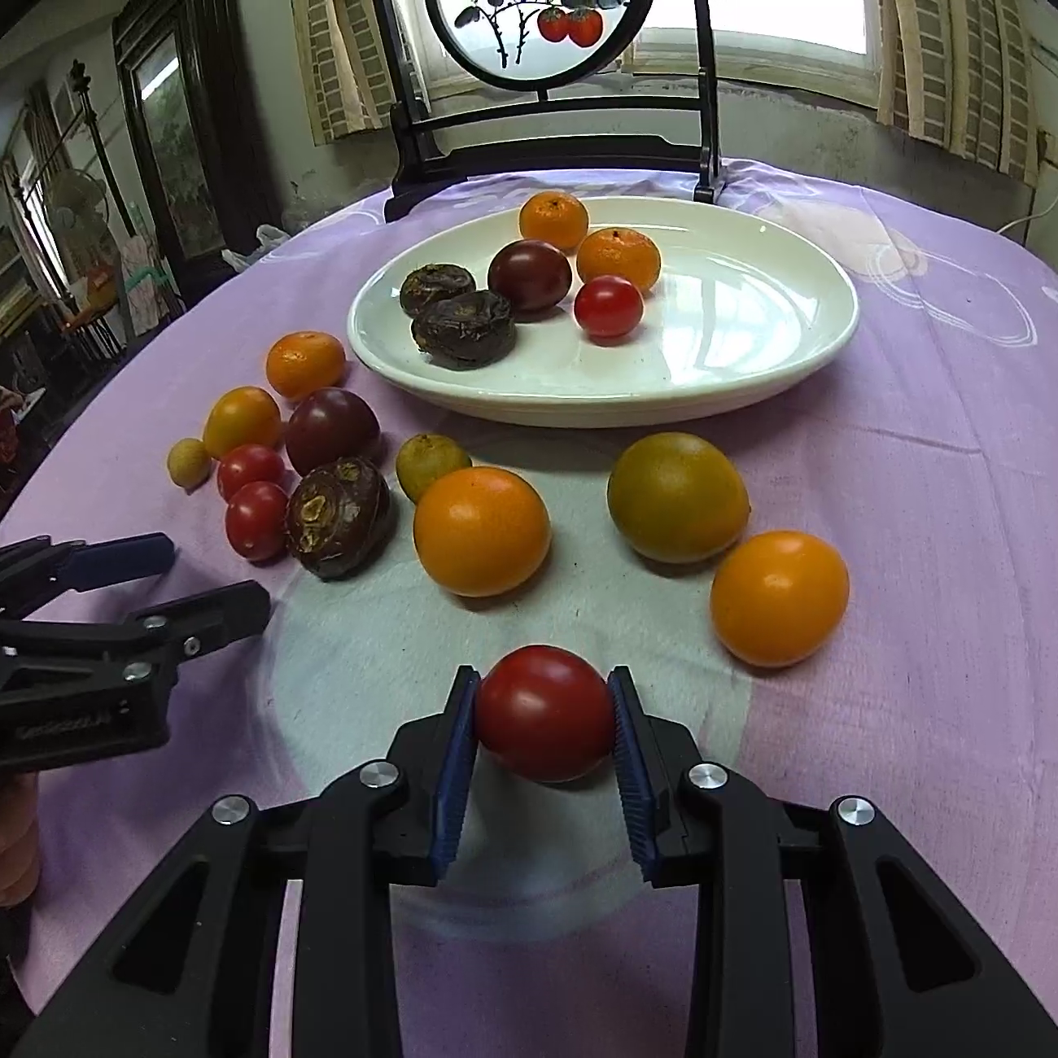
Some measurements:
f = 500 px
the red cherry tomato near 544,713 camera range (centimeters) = 10.1
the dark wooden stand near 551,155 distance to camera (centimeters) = 40.8
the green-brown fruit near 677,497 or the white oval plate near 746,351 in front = green-brown fruit
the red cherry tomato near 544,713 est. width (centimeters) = 3.0
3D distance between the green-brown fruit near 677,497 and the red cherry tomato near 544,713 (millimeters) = 66
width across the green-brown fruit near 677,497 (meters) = 0.038
